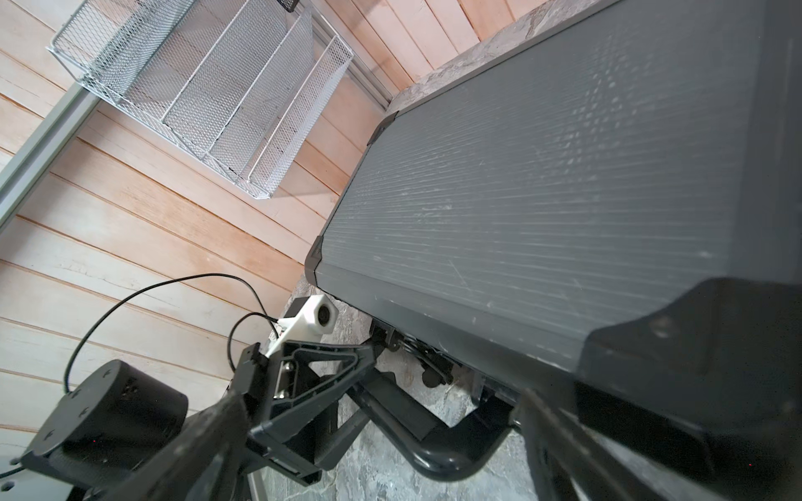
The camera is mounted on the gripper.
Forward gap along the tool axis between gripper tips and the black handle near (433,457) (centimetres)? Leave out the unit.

1.8

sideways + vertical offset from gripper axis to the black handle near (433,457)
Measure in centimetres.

right by 2.4 and down by 6.1

